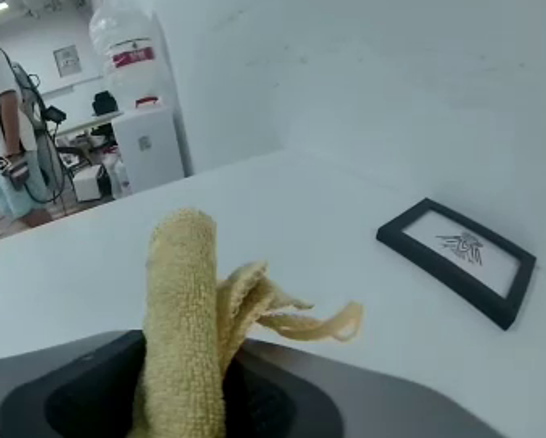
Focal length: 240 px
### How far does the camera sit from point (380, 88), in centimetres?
Depth: 33.3cm.

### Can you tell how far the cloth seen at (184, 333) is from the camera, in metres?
0.069m.

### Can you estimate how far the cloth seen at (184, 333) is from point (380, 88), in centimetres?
Roughly 38.6cm.

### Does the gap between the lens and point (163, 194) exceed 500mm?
No.

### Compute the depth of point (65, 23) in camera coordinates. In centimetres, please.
Estimated at 258.0cm.

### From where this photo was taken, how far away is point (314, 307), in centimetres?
21.0cm.

